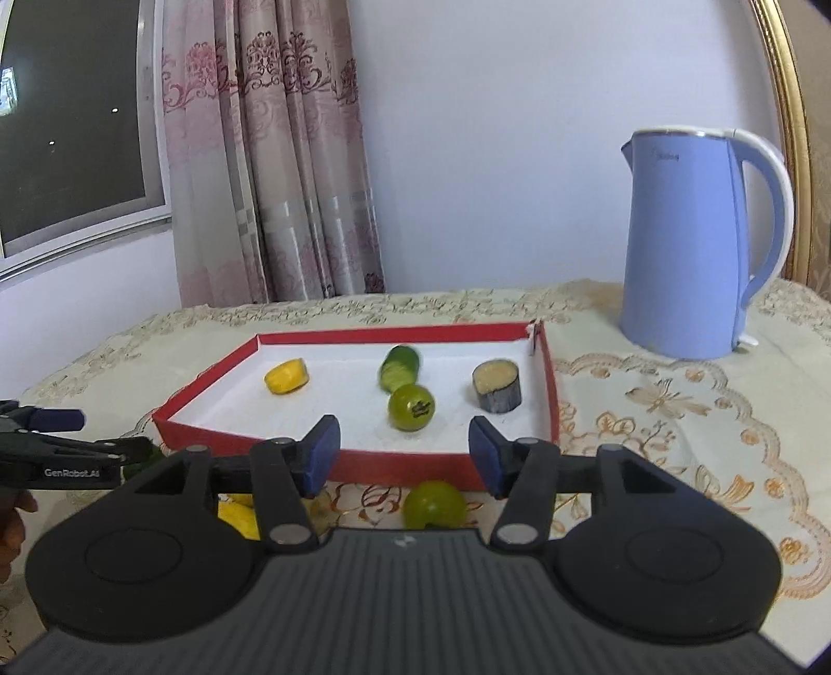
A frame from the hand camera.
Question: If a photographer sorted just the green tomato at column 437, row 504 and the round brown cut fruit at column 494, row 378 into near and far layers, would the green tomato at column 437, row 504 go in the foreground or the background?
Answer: the foreground

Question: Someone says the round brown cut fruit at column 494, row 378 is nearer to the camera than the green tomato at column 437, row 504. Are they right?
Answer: no

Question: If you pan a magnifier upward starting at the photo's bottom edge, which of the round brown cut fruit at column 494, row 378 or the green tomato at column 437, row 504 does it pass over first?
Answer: the green tomato

